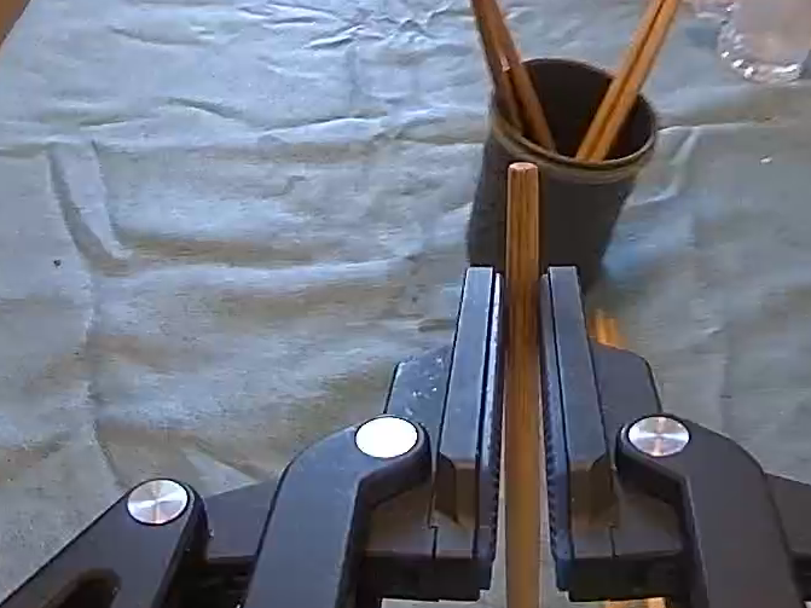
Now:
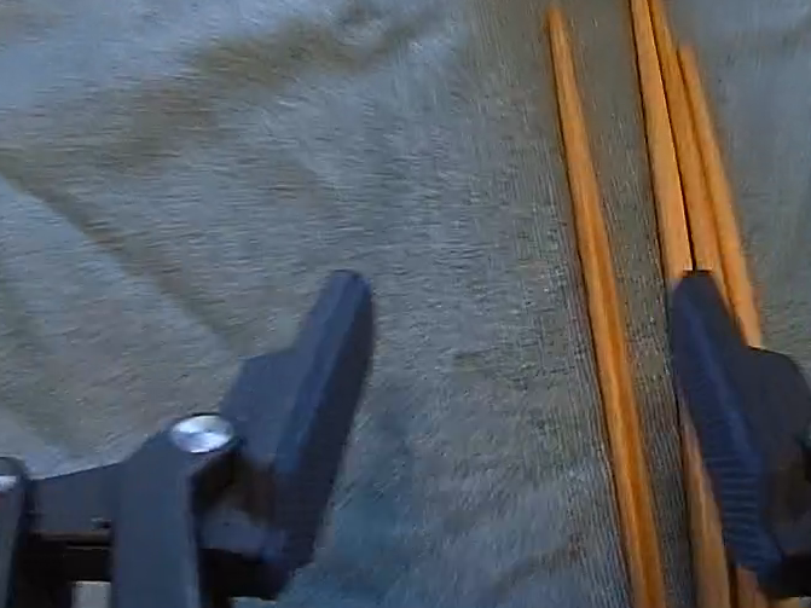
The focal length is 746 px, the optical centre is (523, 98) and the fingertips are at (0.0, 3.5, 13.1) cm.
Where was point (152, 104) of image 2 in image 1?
[305, 413]
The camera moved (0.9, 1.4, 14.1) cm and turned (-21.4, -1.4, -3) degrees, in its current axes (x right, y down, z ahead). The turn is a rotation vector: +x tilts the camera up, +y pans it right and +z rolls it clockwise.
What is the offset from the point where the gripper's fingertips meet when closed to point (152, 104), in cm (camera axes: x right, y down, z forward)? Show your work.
In image 1: (305, 413)
Lens distortion: noticeable, but triangulation still works here
Without the rotation = (305, 413) rotated by (21.4, 1.4, 3) degrees = (333, 106)
Parallax in x = 333 − 152 = 181 px
Pixels from centre = 333 − 523 = -190 px
Depth = (focal length × move right − pixels from centre × move ahead) / parallax = (746 × 0.9 − (-190) × 14.1) / 181 = (671.4 − (-2679)) / 181 = 3350.4 / 181 = 18.5 cm
Right of the camera ≈ -10.1 cm
Down from the camera ≈ 0.2 cm
From the fingertips = (right, down, depth) − fingertips = (-10.1, 0.2, 18.5) − (0.0, 3.5, 13.1) = (-10.1, -3.3, 5.4) cm
Between the fingers? no
